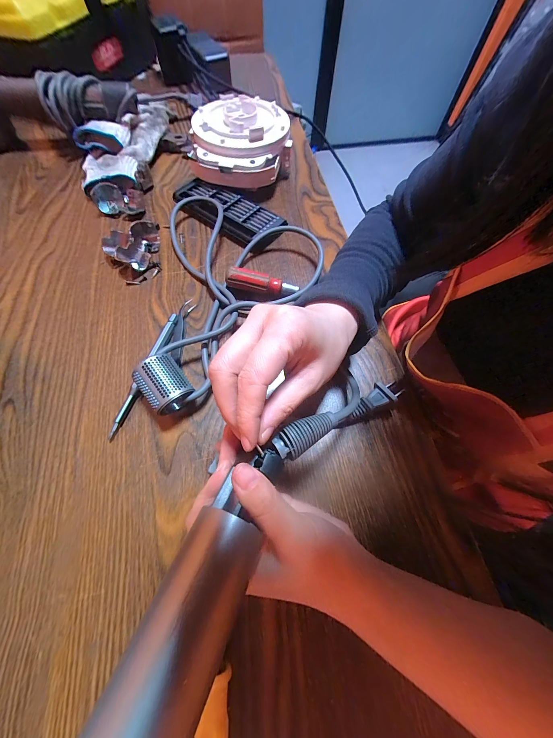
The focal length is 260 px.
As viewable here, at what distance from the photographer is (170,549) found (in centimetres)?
20.5

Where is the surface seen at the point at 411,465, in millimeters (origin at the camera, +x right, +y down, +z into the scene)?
(124, 88, 241)

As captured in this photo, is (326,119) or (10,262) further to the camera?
(326,119)

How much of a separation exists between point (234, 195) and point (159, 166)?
15.4 centimetres

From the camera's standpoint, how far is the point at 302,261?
1.125 ft

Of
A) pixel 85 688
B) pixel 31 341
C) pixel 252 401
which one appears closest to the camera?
pixel 252 401

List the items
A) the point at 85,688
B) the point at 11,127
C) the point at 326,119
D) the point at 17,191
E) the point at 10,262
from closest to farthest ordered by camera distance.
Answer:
the point at 85,688 < the point at 10,262 < the point at 17,191 < the point at 11,127 < the point at 326,119

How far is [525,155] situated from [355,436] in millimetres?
263

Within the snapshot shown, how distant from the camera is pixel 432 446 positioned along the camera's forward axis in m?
0.250

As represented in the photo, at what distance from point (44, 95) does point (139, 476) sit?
1.788ft

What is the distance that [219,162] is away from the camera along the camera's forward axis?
0.354 metres

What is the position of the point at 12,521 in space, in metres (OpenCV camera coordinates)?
(-0.212, 0.122, 0.210)

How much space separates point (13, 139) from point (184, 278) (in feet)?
1.454

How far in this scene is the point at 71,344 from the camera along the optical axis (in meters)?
0.279

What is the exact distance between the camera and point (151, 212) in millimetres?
378

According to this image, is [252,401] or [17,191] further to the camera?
[17,191]

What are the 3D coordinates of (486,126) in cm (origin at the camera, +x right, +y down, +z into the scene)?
(15.5, -17.9, 19.3)

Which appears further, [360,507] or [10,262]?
[10,262]

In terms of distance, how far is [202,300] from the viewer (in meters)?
0.311

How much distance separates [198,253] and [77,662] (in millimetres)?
389

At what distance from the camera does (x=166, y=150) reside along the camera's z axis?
0.427 m

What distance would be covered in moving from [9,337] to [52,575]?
0.236 metres

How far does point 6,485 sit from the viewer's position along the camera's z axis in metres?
0.220
